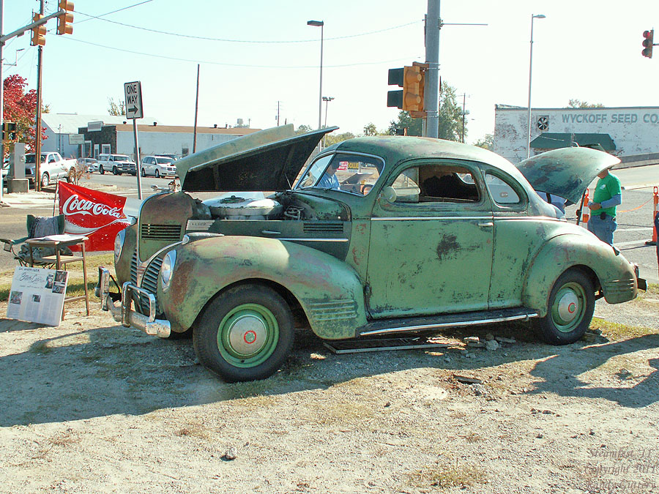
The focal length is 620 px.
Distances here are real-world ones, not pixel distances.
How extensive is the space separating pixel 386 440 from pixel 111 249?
16.5 ft

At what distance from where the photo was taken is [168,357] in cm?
524

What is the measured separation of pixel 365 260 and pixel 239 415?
167cm

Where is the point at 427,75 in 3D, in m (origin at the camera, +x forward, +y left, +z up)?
(10.34, -1.65, 2.87)

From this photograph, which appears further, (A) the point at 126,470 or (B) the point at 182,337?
(B) the point at 182,337

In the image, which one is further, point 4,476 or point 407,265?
point 407,265

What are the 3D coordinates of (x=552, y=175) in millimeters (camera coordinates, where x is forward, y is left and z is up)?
(6539, -2364, 761)

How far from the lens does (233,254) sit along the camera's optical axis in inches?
179

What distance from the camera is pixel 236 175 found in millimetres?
5820

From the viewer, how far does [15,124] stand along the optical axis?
832 inches

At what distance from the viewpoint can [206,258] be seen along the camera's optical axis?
4.48m

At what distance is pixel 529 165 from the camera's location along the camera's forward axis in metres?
6.93

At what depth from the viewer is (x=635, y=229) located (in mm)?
15047

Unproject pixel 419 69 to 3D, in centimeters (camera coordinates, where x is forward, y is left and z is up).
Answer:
(1018, -148, 294)

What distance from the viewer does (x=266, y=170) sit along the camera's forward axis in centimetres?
601

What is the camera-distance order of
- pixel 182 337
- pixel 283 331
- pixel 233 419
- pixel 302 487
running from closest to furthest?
pixel 302 487 → pixel 233 419 → pixel 283 331 → pixel 182 337

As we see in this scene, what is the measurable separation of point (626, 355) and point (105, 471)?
4.50 metres

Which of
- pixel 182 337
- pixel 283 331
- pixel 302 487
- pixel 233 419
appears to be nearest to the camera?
pixel 302 487

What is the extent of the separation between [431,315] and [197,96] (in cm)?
4516

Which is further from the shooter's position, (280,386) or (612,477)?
(280,386)

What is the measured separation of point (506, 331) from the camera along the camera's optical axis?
249 inches

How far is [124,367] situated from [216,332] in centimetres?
99

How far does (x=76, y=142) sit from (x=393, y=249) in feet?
226
